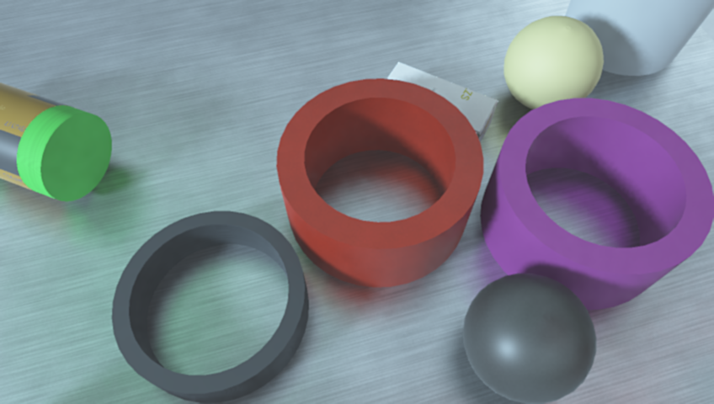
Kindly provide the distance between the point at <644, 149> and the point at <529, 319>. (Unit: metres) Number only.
0.127
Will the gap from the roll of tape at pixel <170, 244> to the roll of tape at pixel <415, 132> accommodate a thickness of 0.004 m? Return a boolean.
true
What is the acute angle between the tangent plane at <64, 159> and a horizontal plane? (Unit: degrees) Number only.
90
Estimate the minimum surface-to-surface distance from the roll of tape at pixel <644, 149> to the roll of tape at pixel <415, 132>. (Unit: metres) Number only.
0.008
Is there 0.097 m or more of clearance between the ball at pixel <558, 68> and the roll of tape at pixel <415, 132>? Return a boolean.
false
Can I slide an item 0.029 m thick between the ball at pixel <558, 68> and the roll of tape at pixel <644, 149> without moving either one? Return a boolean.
false
